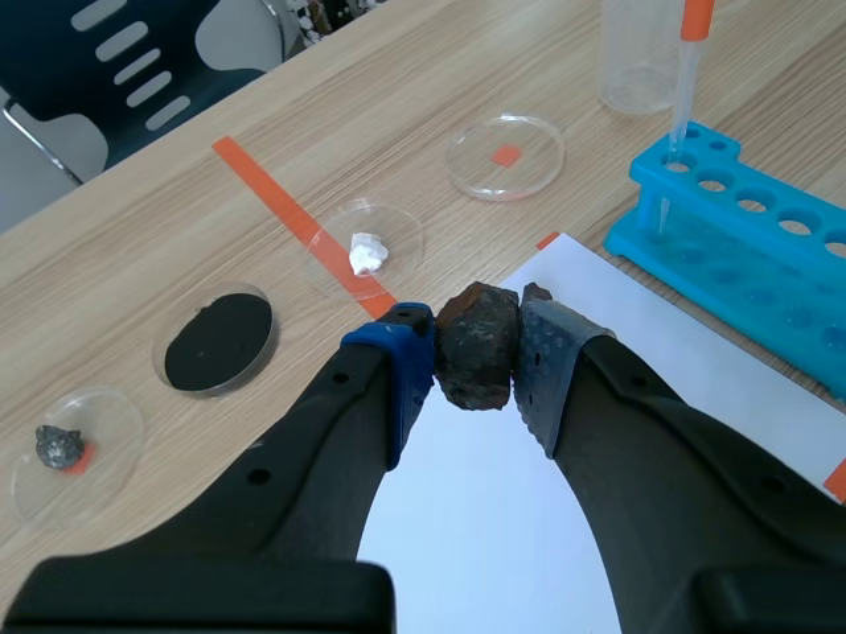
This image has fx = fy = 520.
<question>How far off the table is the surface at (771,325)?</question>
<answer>1.8 cm</answer>
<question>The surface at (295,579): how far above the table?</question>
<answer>22.9 cm</answer>
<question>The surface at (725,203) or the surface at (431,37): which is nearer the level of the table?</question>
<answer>the surface at (431,37)</answer>
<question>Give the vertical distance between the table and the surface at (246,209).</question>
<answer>0.0 cm</answer>
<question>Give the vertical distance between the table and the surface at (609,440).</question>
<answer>18.1 cm</answer>
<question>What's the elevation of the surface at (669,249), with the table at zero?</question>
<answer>1.6 cm</answer>
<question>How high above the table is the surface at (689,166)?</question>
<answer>6.6 cm</answer>
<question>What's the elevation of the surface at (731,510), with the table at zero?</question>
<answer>20.3 cm</answer>
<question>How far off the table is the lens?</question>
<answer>28.2 cm</answer>
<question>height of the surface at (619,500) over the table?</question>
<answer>17.6 cm</answer>
